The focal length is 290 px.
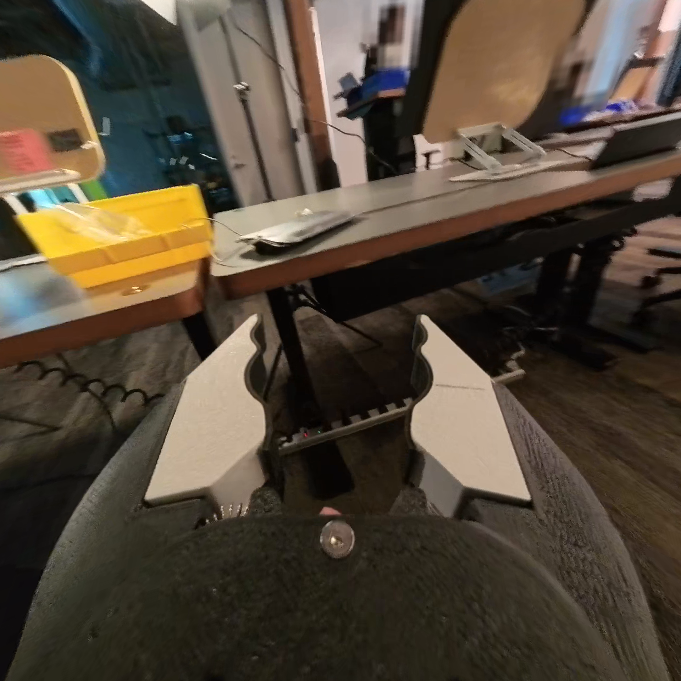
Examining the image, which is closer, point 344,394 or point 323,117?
point 344,394

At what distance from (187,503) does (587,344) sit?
141.0cm

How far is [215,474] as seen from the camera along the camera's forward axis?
0.212ft

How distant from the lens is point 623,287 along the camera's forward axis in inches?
57.13

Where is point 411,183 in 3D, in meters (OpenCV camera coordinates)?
(0.201, -0.443, 0.807)

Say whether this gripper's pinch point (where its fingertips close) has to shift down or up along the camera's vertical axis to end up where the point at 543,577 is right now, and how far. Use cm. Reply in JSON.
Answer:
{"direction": "down", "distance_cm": 5.3}

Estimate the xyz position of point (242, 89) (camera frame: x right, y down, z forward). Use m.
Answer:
(-0.291, -0.742, 0.846)

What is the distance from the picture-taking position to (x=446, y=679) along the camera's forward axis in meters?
0.037

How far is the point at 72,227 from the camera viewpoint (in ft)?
1.368

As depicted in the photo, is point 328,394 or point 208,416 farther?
point 328,394

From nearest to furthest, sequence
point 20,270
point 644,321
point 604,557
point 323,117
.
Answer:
point 604,557
point 20,270
point 644,321
point 323,117

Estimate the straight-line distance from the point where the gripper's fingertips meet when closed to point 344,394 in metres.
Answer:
0.980

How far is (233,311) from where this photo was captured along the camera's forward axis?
197.6 centimetres

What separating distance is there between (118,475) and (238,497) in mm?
27

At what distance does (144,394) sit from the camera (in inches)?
50.94

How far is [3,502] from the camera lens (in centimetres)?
92.5

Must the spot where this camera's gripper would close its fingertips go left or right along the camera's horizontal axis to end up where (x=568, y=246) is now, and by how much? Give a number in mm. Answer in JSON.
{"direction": "right", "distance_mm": 463}

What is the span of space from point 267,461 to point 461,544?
1.81 inches

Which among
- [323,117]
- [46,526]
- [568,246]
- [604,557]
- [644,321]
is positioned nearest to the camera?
[604,557]

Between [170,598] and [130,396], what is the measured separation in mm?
1605

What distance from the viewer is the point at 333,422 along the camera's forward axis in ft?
3.034

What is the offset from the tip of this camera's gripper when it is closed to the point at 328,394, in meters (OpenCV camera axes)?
(-0.045, 0.226, 0.967)

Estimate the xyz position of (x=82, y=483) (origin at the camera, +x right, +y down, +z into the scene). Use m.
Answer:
(-0.853, 0.472, 0.944)

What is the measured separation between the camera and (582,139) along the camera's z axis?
987 mm

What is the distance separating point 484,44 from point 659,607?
1.114 metres

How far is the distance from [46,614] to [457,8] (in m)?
0.825

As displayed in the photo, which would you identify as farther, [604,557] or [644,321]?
[644,321]
